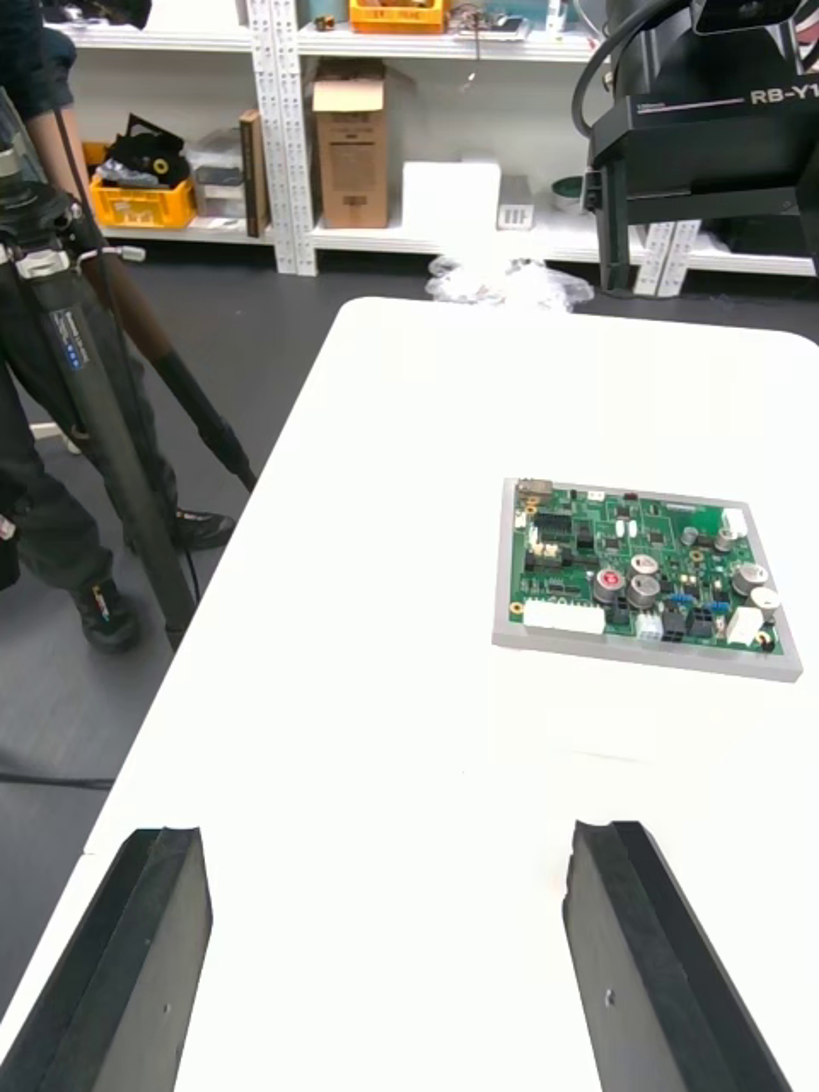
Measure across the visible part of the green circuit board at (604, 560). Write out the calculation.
Physical span ≈ 16.3 cm
Opposite edges: (511, 549), (742, 578)
Span in pixels = √((742 − 511)² + (578 − 549)²) = 233 px
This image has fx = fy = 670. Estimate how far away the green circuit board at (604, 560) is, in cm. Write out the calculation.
Distance from the camera = focal length × physical span ÷ span in pixels = 670 × 16.3 ÷ 233 = 46.9 cm
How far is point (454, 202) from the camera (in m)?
2.577
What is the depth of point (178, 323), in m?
2.455
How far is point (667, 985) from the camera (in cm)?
7.6
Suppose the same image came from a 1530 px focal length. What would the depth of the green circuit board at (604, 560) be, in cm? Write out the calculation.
Distance from the camera = focal length × physical span ÷ span in pixels = 1530 × 16.3 ÷ 233 = 107.0 cm
